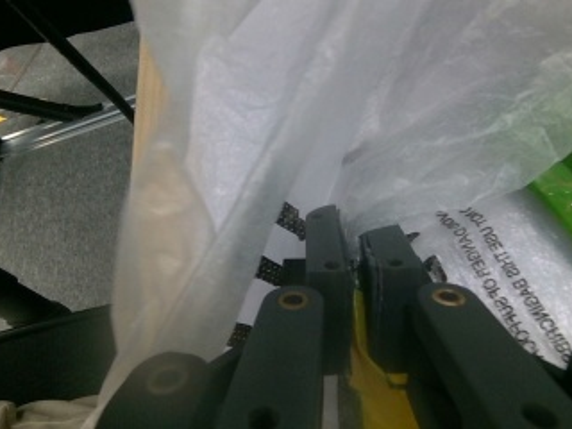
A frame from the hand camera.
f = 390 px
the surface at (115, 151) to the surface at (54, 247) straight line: 12 in
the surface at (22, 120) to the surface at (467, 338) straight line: 62 in
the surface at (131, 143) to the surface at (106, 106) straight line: 7 in
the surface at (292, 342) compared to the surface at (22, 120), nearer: the surface at (292, 342)
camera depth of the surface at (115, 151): 46 in
